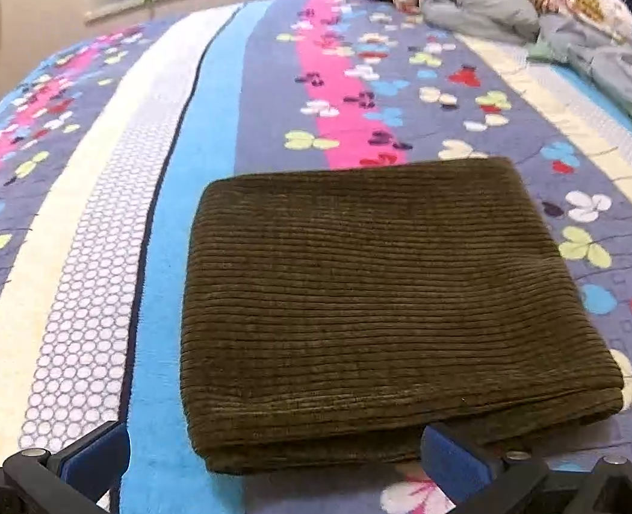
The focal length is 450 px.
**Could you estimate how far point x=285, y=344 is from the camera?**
30 cm

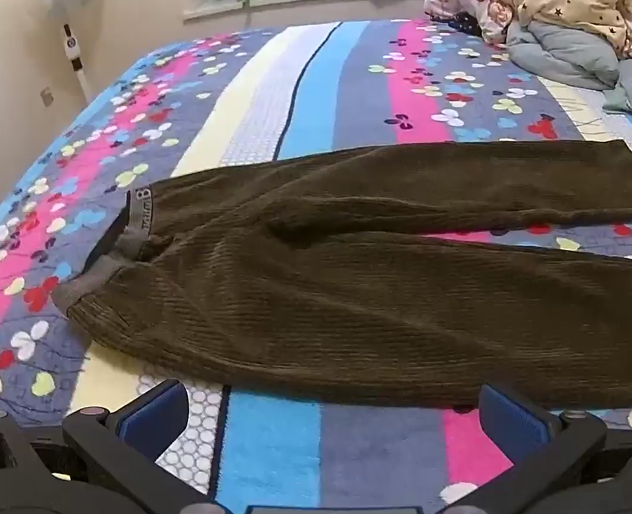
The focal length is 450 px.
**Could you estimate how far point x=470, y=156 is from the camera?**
74 cm

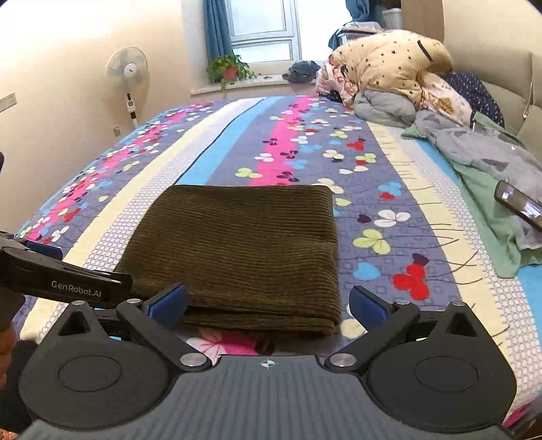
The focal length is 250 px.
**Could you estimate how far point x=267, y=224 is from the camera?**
42 cm

